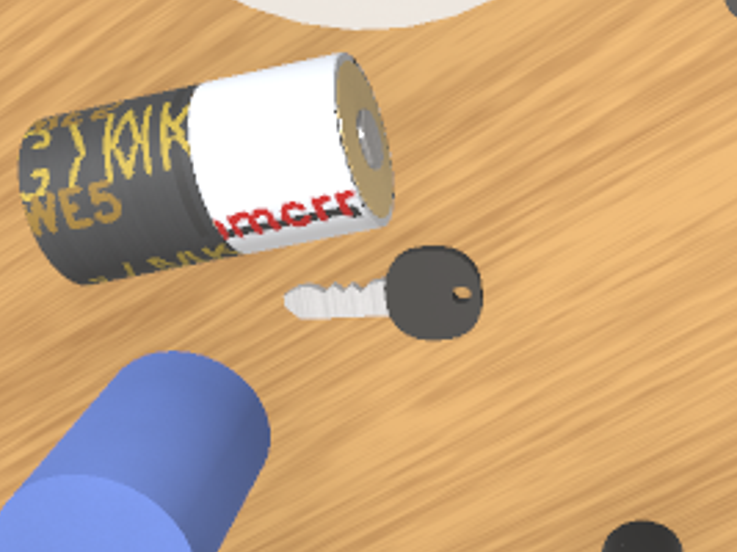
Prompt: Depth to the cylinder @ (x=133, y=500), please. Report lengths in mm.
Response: 231

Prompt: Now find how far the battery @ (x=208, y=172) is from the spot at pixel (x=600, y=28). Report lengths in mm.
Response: 78

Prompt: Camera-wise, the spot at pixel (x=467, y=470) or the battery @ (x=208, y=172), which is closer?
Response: battery @ (x=208, y=172)

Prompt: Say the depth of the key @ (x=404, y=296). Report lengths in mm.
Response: 260

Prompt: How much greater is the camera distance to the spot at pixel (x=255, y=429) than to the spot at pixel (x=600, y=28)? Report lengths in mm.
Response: 39

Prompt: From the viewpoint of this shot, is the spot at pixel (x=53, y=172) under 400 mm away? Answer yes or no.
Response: Yes

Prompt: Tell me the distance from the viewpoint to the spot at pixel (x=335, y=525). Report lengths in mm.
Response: 289

